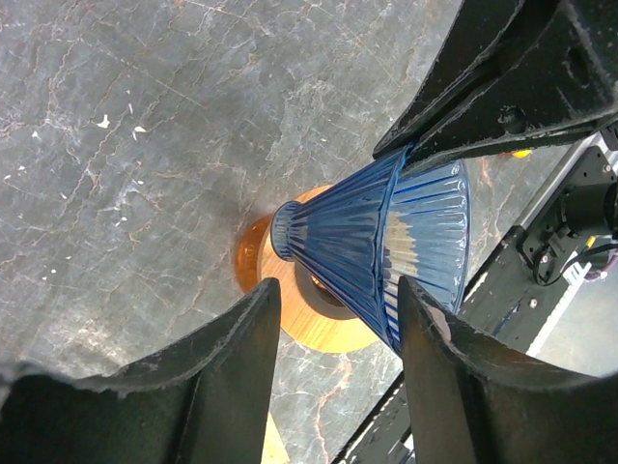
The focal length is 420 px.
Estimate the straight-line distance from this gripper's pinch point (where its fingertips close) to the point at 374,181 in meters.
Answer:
0.042

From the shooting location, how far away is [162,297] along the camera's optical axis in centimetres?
34.8

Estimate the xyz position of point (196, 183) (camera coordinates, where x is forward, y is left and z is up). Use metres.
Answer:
(0.359, 0.093, 0.041)

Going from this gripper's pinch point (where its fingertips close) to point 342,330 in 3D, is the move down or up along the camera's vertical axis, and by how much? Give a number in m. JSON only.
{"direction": "down", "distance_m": 0.039}

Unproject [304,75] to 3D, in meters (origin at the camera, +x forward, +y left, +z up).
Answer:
(0.394, 0.003, 0.147)

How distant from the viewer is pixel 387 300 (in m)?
0.159

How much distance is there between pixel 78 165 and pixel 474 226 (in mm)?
387

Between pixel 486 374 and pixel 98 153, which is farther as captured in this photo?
pixel 98 153

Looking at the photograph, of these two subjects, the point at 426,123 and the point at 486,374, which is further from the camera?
the point at 426,123

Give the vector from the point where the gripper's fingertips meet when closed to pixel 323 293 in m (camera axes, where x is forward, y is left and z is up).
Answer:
(0.095, 0.002, -0.017)

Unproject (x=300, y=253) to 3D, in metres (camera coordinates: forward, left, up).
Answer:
(0.190, 0.003, -0.010)

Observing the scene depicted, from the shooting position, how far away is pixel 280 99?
1.265ft

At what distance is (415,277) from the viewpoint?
0.200 metres

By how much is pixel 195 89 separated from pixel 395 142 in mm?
253

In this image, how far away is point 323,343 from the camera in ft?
0.794

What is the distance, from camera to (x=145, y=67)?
347mm

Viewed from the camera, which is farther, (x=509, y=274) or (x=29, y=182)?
(x=509, y=274)

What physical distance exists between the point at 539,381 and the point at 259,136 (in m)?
0.346

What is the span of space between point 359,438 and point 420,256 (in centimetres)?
27.7

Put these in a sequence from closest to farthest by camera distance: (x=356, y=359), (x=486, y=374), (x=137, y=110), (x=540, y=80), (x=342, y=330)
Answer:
(x=486, y=374)
(x=540, y=80)
(x=342, y=330)
(x=137, y=110)
(x=356, y=359)

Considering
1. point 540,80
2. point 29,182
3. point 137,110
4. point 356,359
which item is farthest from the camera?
point 356,359

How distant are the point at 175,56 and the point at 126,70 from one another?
40 millimetres

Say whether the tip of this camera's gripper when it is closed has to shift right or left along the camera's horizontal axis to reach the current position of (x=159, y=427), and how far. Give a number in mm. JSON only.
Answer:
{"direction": "left", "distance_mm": 29}

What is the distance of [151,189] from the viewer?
13.64 inches

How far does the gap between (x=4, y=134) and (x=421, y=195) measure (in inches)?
11.81

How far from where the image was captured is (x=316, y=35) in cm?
39.9

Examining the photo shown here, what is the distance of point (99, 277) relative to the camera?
13.09 inches
